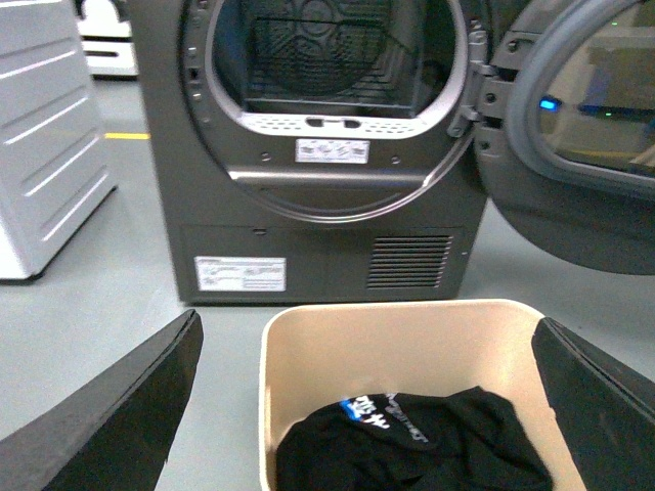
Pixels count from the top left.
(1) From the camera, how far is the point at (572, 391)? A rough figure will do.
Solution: The depth is 0.08 meters.
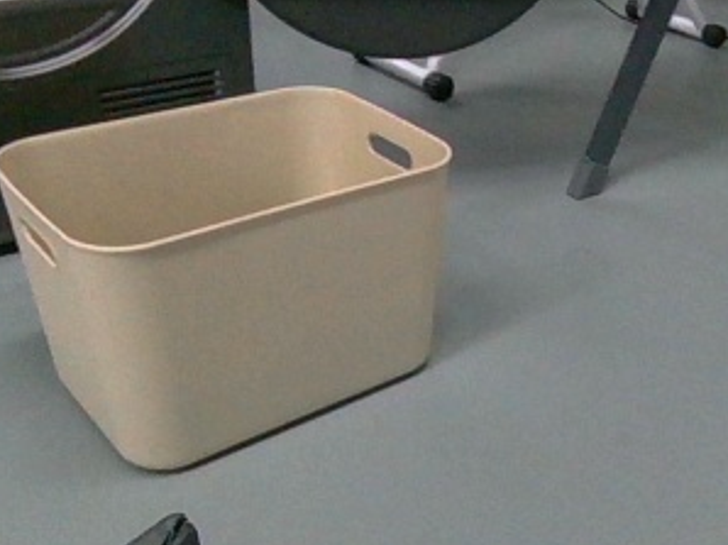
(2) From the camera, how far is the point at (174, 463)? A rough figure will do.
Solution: The depth is 0.93 meters.
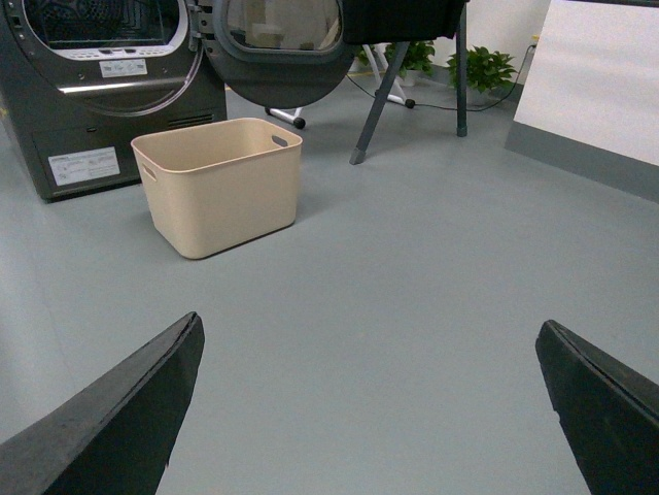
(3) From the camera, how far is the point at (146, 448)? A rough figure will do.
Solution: The depth is 0.08 meters.
